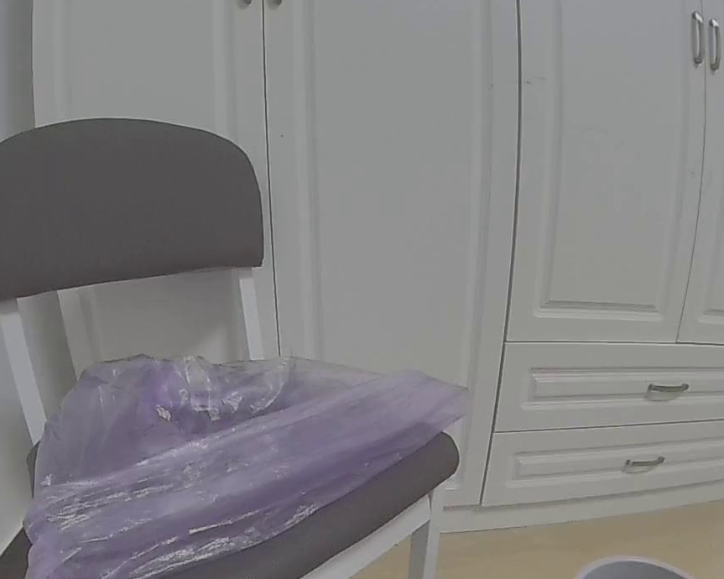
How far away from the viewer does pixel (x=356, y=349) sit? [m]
Its depth is about 0.748 m.
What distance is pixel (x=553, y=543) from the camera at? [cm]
Close to 80.4 cm.
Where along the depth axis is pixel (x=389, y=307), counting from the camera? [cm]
73.9 cm.
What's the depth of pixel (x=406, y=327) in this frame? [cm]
I'd say 74.7 cm.
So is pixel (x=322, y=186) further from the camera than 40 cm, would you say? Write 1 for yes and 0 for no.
1
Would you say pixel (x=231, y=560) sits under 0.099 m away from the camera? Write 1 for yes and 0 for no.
0
